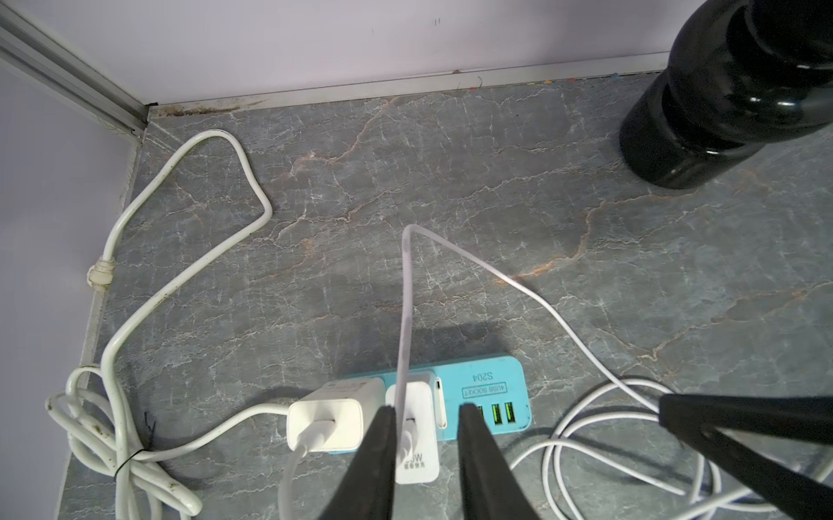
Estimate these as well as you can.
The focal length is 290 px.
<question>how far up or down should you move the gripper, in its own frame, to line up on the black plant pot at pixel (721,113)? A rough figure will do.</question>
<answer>0.08 m up</answer>
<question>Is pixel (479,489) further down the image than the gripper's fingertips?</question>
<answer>Yes</answer>
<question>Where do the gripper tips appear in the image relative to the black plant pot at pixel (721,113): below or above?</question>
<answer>Below</answer>
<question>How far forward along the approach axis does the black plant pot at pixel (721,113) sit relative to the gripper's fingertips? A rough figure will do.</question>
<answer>Roughly 0.14 m</answer>
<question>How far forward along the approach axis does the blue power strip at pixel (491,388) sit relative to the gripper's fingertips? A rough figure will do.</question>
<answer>Roughly 0.09 m</answer>
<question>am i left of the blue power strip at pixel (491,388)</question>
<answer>Yes</answer>
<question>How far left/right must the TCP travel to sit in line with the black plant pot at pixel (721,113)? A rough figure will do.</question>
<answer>0.19 m to the right</answer>
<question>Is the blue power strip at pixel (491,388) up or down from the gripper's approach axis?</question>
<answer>Down</answer>
